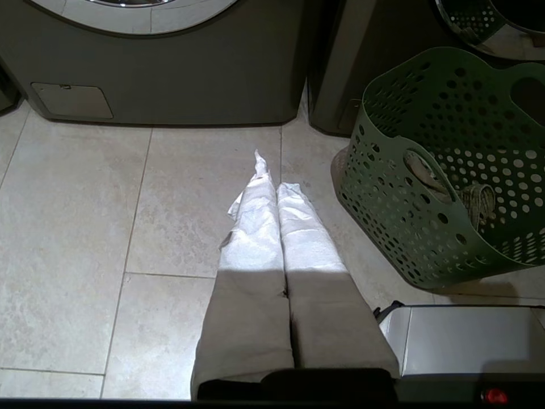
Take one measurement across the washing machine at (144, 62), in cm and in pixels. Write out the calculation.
Physical span ≈ 63.6 cm
Opposite edges: (1, 62), (308, 62)
Apparent span = 308 - 1 = 307 px
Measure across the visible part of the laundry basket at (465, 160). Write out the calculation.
Physical span ≈ 40.5 cm
Opposite edges: (441, 48), (491, 275)
Apparent span = √((491 - 441)² + (275 - 48)²) = 232 px
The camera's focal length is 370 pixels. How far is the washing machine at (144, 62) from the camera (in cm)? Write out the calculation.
Depth = focal length · physical span / apparent span = 370 · 63.6 / 307 = 76.7 cm
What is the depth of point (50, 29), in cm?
67.6
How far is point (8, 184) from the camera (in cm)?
86.5
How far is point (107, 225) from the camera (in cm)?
83.3
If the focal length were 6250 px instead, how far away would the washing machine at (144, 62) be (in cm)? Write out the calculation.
Depth = focal length · physical span / apparent span = 6250 · 63.6 / 307 = 1294.8 cm
